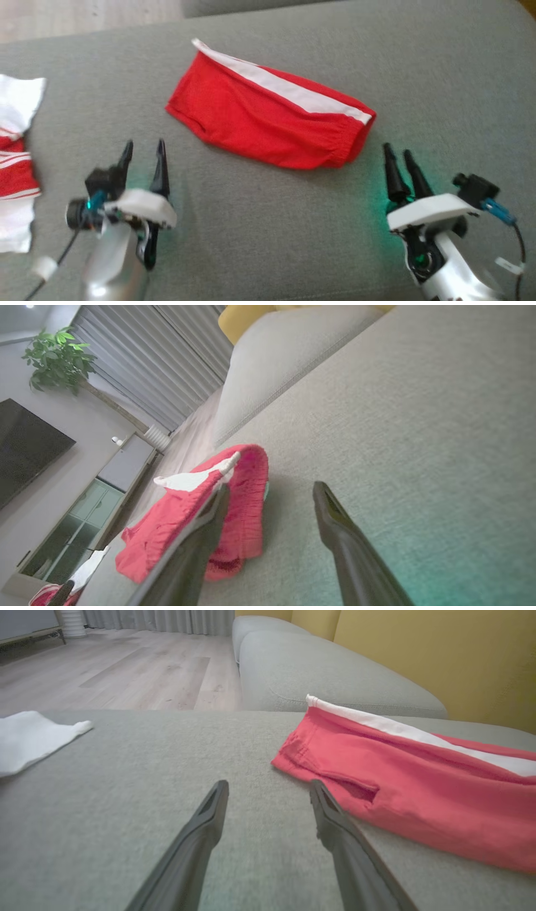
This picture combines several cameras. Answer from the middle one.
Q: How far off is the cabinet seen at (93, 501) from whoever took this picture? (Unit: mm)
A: 1898 mm
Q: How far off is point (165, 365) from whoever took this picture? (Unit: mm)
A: 3219 mm
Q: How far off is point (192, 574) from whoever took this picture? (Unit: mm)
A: 67 mm
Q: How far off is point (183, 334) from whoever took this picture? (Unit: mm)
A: 2989 mm
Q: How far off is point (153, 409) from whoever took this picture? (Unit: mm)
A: 3625 mm
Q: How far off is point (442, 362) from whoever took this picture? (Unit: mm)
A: 153 mm
